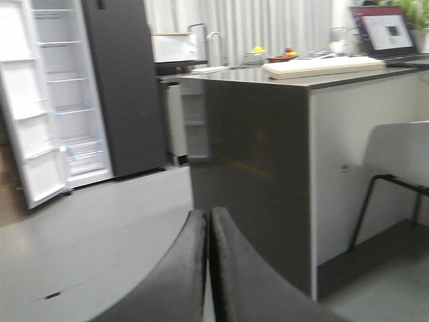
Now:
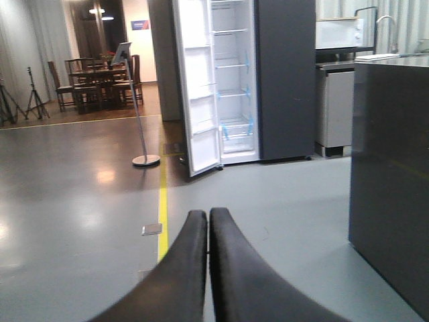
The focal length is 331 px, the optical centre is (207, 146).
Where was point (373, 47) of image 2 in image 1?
[206, 60]
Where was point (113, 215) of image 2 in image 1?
out of view
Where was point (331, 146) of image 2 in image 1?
[182, 155]
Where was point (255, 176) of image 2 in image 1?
[107, 195]
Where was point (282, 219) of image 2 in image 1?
[135, 237]
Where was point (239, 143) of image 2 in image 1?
[89, 163]
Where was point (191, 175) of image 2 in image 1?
[30, 207]
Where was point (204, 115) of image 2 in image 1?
[39, 136]
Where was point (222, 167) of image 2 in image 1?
[71, 191]
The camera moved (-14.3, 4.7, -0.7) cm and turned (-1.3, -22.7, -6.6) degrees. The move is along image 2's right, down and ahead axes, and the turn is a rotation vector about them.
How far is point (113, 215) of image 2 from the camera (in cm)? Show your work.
In image 1: out of view, so can't triangulate
Estimated depth ≈ 223.2 cm
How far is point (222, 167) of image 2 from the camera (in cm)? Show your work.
In image 1: (71, 191)
Lens distortion: small
With the camera's turn undone = (71, 191) rotated by (1.3, 22.7, 6.6) degrees = (206, 173)
Parallax in x = 206 - 222 = -16 px
Pixels from centre = 206 - 207 = -1 px
Depth = (focal length × move right - pixels from centre × move ahead) / parallax = (331 × (-14.3) - (-1) × (-0.7)) / (-16) = (-4733.3 - 0.7) / (-16) = -4734 / (-16) = 295.9 cm
